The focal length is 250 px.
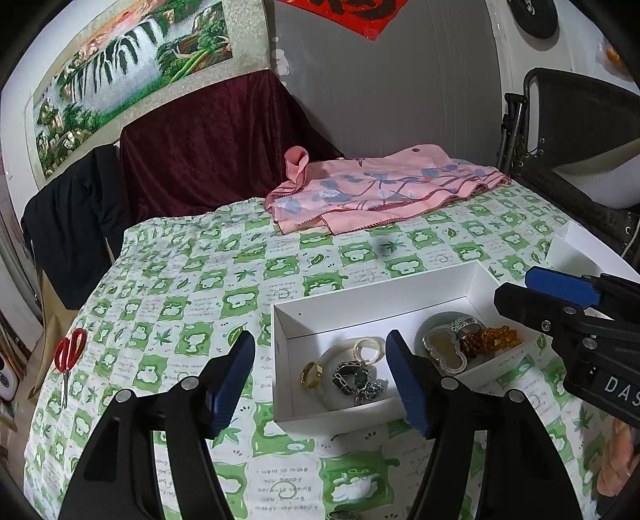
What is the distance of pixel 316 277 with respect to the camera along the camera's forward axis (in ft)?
0.907

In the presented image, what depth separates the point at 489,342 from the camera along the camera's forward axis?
0.147 metres

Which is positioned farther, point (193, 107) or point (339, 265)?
point (193, 107)

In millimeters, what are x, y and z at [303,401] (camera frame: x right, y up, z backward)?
(-13, -94, -162)

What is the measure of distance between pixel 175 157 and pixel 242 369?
0.547 metres

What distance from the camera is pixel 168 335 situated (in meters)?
0.229

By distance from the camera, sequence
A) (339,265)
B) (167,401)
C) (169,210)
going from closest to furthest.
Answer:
(167,401), (339,265), (169,210)

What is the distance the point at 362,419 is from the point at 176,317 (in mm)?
235

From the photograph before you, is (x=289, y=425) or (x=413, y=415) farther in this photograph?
(x=289, y=425)

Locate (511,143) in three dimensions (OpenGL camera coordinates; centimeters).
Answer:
(59.1, 40.2, -51.3)

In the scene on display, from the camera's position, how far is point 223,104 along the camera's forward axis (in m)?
0.392

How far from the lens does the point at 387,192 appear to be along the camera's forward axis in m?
0.405

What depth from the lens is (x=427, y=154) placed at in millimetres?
600

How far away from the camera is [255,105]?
1.315ft

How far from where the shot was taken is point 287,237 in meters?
0.349

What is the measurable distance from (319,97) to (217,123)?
0.322m

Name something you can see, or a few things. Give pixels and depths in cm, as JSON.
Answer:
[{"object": "tabletop", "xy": [176, 304], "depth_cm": 26.8}, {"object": "jewelry", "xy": [356, 378], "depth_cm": 16.4}, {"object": "white box", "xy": [376, 298], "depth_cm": 19.6}]

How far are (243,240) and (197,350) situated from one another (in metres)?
0.203
